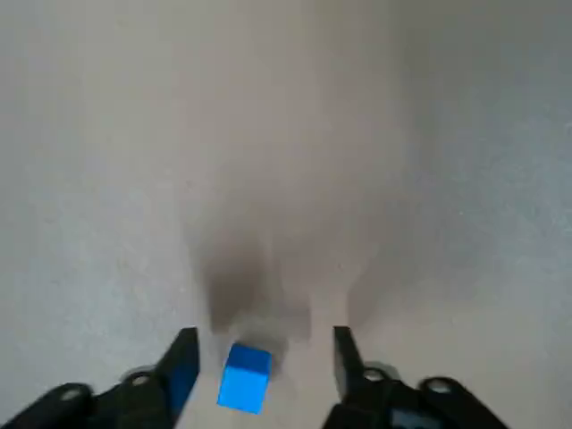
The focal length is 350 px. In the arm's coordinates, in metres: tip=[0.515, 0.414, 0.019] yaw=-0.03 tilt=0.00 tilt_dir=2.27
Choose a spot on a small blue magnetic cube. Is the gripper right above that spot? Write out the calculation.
Small blue magnetic cube: pixel (247, 368)
Spot straight below the gripper: (269, 324)
Gap right in the picture ~ -0.009 m
Gap up in the picture ~ -0.012 m
Picture right, in the arm's axes = (cos(yaw), sin(yaw)) = (cos(-0.03), sin(-0.03)) = (1.000, -0.030)
Picture up, in the arm's axes = (-sin(yaw), cos(yaw)) = (0.030, 1.000)
Move = gap right * picture right + gap up * picture up = -0.009 * (1.000, -0.030) + (-0.012) * (0.030, 1.000) = (-0.009, -0.012) m
Goal = tip + move = (0.515, 0.414) + (-0.009, -0.012) = (0.506, 0.402) m
Distance to move = sqrt((-0.009)**2 + (-0.012)**2) = 0.015 m
Lined up (within 0.02 m)? 0.015 < 0.02, so yes
